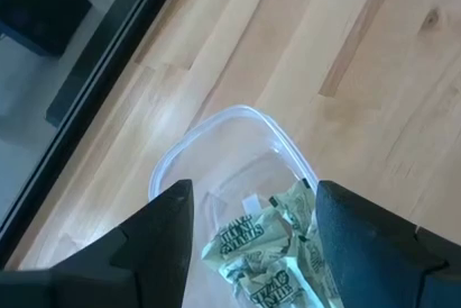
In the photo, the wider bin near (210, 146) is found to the left of the gripper.
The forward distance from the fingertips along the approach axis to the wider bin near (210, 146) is 6.3 in.
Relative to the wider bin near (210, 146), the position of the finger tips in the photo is lower.
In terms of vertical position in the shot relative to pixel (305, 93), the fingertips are further down.
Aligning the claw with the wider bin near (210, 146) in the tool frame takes 0.8 in to the left and 1.9 in down.
